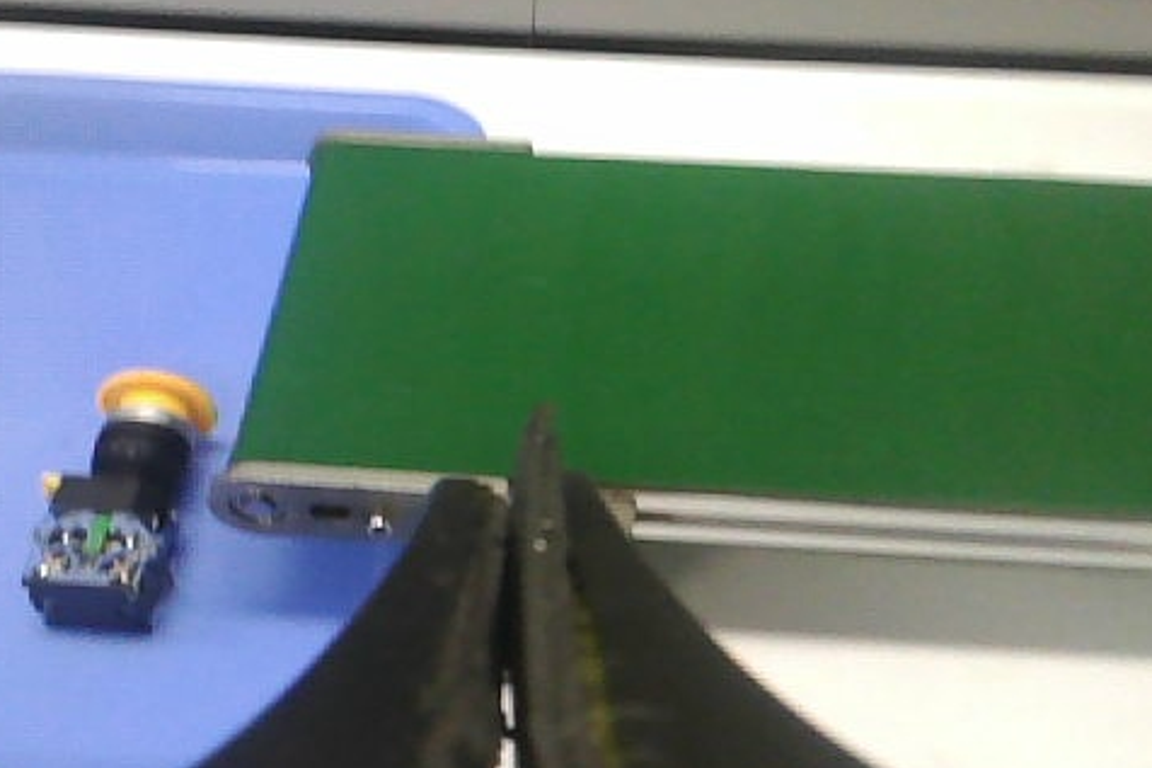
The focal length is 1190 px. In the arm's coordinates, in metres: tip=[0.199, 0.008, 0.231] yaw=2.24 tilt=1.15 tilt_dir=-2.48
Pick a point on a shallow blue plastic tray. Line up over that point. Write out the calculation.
Shallow blue plastic tray: at (1, 238)
Going straight down, the gripper lands: below the picture
Error right in the picture ≈ -0.189 m
Error up in the picture ≈ 0.293 m
Picture right, in the arm's axes = (cos(yaw), sin(yaw)) = (cos(2.24), sin(2.24)) = (-0.620, 0.784)
Picture up, in the arm's axes = (-sin(yaw), cos(yaw)) = (-0.784, -0.620)
Move = error right · picture right + error up · picture up = -0.189 · (-0.620, 0.784) + 0.293 · (-0.784, -0.620) = (-0.113, -0.330) m
New position = tip + move = (0.199, 0.008) + (-0.113, -0.330) = (0.086, -0.322) m
Length of the move = √((-0.113)² + (-0.330)²) = 0.349 m
Lined up already (within 0.02 m)? 0.349 ≥ 0.02, so no
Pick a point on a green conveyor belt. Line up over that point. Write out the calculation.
Green conveyor belt: at (785, 333)
Going straight down, the gripper lands: below the picture
Error right in the picture ≈ 0.091 m
Error up in the picture ≈ 0.187 m
Picture right, in the arm's axes = (cos(yaw), sin(yaw)) = (cos(2.24), sin(2.24)) = (-0.620, 0.784)
Picture up, in the arm's axes = (-sin(yaw), cos(yaw)) = (-0.784, -0.620)
Move = error right · picture right + error up · picture up = 0.091 · (-0.620, 0.784) + 0.187 · (-0.784, -0.620) = (-0.203, -0.045) m
New position = tip + move = (0.199, 0.008) + (-0.203, -0.045) = (-0.004, -0.037) m
Length of the move = √((-0.203)² + (-0.045)²) = 0.208 m
Lined up already (within 0.02 m)? 0.208 ≥ 0.02, so no
